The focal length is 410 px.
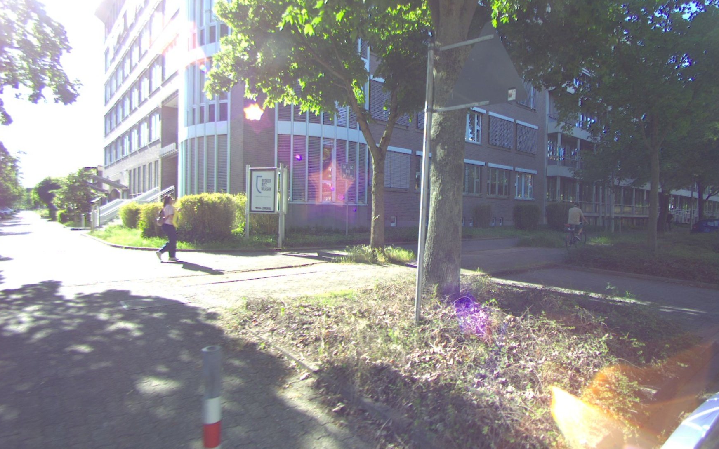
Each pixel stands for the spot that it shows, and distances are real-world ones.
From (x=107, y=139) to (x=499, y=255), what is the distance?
48.6m

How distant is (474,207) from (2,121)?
22193 mm

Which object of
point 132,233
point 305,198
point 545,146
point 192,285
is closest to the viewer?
point 192,285

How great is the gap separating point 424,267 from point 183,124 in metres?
19.2

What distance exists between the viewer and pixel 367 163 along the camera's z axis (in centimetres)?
2688

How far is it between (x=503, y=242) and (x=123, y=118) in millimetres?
37498

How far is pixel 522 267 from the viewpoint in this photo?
33.7 ft

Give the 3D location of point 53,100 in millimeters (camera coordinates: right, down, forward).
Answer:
(-6799, -2658, 9229)

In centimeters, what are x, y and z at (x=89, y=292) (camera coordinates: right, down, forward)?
(-415, 100, 642)

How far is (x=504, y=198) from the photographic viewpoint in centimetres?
3044

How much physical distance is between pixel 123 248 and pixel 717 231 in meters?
25.8

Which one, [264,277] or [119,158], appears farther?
[119,158]

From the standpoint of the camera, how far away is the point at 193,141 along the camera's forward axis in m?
20.0

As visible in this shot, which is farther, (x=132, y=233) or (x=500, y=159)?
(x=500, y=159)

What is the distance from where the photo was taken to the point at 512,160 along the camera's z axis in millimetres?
31045

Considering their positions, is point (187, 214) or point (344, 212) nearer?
point (187, 214)

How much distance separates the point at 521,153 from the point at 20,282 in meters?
31.5

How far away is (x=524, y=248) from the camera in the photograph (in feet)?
47.8

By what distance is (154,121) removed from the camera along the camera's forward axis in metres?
30.0

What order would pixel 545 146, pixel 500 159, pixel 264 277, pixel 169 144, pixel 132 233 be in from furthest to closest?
pixel 545 146
pixel 500 159
pixel 169 144
pixel 132 233
pixel 264 277

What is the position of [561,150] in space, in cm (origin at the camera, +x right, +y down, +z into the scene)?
(1693, -598, 3393)

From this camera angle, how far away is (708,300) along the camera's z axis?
286 inches

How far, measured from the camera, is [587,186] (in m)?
40.1
